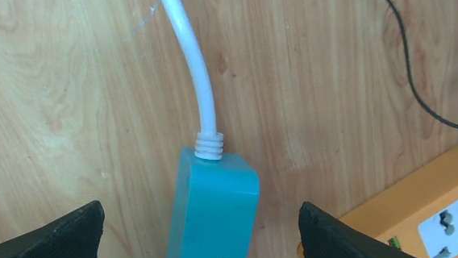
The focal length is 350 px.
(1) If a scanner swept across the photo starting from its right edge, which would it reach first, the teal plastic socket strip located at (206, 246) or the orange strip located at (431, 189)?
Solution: The orange strip.
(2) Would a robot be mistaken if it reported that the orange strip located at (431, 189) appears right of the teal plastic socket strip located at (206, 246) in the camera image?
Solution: No.
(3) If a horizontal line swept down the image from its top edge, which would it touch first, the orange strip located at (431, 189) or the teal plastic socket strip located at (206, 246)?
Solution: The orange strip.
